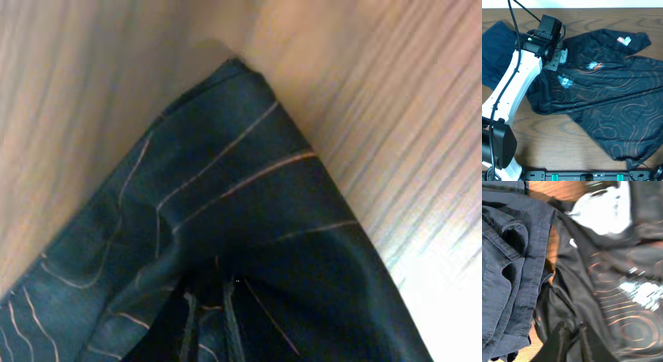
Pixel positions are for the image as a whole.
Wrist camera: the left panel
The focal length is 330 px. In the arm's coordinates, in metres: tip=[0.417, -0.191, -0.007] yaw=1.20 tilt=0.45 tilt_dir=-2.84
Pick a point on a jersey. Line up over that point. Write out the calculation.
Jersey: pixel (232, 201)
Spot straight below the gripper: (210, 298)
Error right in the picture ≈ 0.006 m
Error up in the picture ≈ 0.029 m
Picture right, in the arm's axes = (cos(yaw), sin(yaw)) = (cos(1.20), sin(1.20)) = (0.362, 0.932)
Picture up, in the arm's axes = (-sin(yaw), cos(yaw)) = (-0.932, 0.362)
Move = error right × picture right + error up × picture up = 0.006 × (0.362, 0.932) + 0.029 × (-0.932, 0.362) = (-0.025, 0.016) m
New position = tip + move = (0.417, -0.191) + (-0.025, 0.016) = (0.392, -0.175) m
Distance to move = √((-0.025)² + 0.016²) = 0.030 m
Lined up to begin with (within 0.02 m)? 0.030 ≥ 0.02, so no
